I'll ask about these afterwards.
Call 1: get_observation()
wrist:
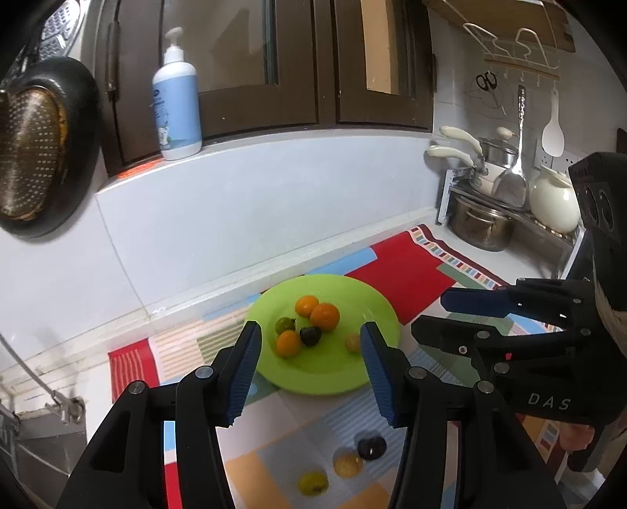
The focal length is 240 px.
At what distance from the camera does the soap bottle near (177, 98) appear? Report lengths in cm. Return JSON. {"value_cm": 20.1}
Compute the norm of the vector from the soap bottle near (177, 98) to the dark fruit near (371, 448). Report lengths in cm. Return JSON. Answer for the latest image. {"value_cm": 43.5}
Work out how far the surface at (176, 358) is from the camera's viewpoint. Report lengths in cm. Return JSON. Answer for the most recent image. {"value_cm": 29.4}
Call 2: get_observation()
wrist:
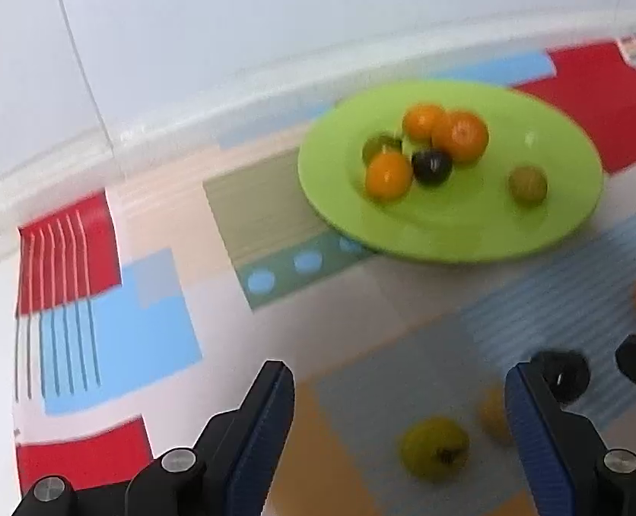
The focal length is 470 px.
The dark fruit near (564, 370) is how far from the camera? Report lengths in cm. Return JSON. {"value_cm": 18.5}
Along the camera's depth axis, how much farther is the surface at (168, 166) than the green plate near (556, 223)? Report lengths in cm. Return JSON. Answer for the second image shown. {"value_cm": 10.2}
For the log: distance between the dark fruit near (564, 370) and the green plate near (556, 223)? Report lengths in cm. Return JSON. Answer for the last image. {"value_cm": 10.8}
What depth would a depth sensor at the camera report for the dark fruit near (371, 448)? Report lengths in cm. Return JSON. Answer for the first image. {"value_cm": 18.0}
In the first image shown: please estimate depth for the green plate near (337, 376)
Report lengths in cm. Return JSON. {"value_cm": 26.6}
